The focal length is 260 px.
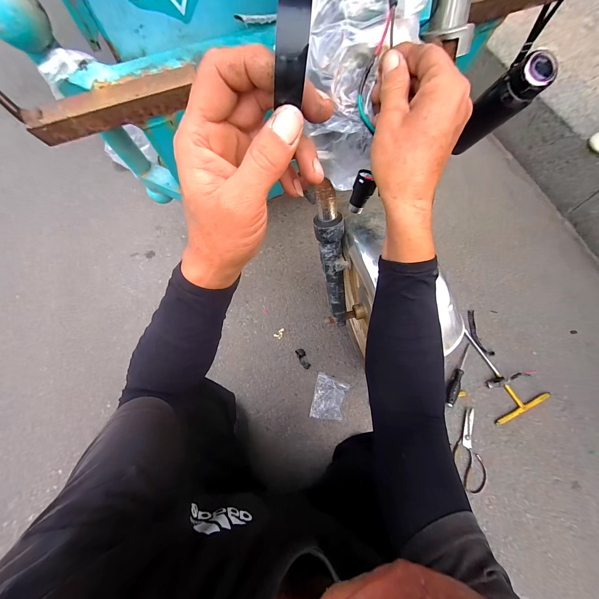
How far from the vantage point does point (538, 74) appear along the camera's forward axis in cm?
44.6

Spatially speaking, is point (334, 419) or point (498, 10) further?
point (334, 419)

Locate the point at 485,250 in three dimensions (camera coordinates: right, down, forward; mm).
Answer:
(663, -176, 908)

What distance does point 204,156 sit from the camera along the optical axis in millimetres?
150

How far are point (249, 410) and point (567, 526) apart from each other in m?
0.86

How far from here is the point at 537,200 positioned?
93.3 cm

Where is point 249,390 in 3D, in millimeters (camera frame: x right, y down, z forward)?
(-152, 276, 773)

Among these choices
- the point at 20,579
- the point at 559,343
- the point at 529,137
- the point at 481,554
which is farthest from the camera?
the point at 529,137

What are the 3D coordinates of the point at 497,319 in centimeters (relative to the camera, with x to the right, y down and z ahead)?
(63.7, 6.4, 82.2)

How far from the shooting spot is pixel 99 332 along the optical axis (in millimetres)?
865

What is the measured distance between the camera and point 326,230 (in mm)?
416

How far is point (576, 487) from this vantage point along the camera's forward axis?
65.8 cm

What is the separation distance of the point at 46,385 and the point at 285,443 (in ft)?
2.56

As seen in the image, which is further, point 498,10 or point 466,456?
point 466,456

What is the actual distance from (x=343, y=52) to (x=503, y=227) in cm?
98.0

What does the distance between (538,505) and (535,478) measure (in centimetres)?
5.9

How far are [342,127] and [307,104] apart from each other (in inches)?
5.14

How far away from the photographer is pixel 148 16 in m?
0.30

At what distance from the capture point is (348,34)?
22.3cm

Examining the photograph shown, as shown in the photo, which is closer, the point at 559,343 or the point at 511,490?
the point at 511,490

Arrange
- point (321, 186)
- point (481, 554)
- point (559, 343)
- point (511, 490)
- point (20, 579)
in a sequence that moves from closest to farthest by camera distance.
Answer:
1. point (20, 579)
2. point (481, 554)
3. point (321, 186)
4. point (511, 490)
5. point (559, 343)

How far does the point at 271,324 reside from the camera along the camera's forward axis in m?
0.85
